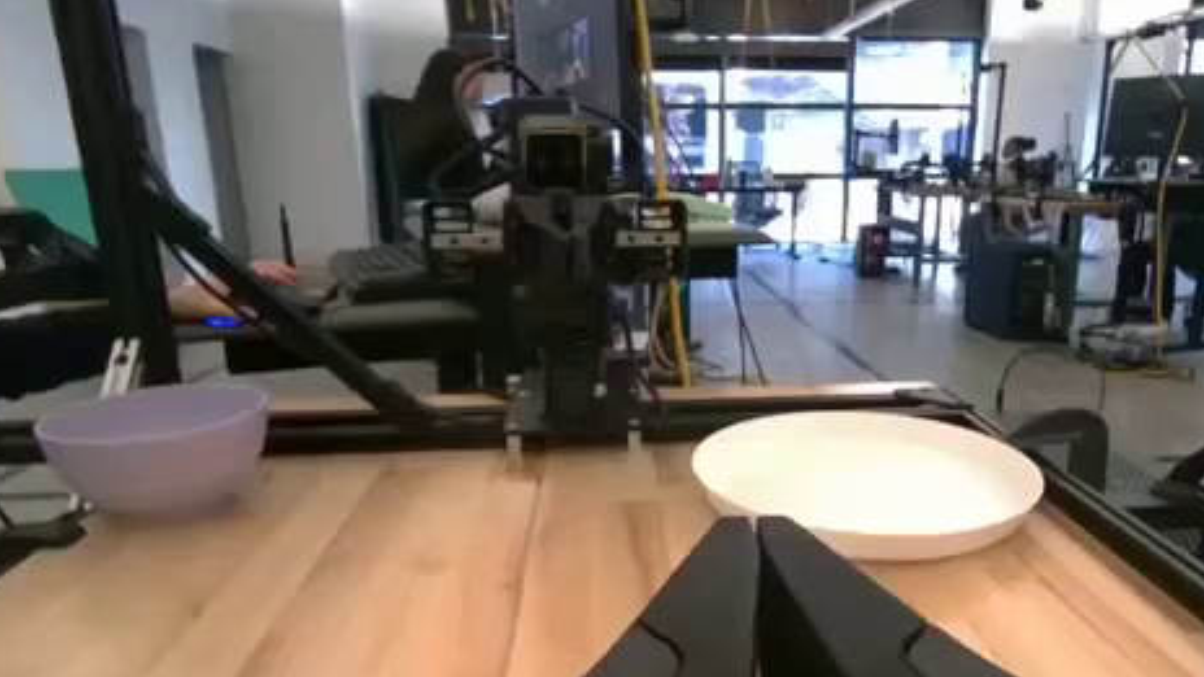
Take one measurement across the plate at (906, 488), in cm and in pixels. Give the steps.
True size: about 24.1 cm
Edge pixels: (704, 486), (1041, 486)
Size in the image = 1041 - 704 = 337 px
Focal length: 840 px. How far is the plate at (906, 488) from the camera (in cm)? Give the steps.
Distance = focal length * true size / size in the image = 840 * 24.1 / 337 = 60.1 cm
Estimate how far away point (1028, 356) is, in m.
4.757
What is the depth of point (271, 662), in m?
0.438
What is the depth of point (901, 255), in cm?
621.7
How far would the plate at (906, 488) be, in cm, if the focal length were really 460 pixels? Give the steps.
Distance = focal length * true size / size in the image = 460 * 24.1 / 337 = 32.9 cm
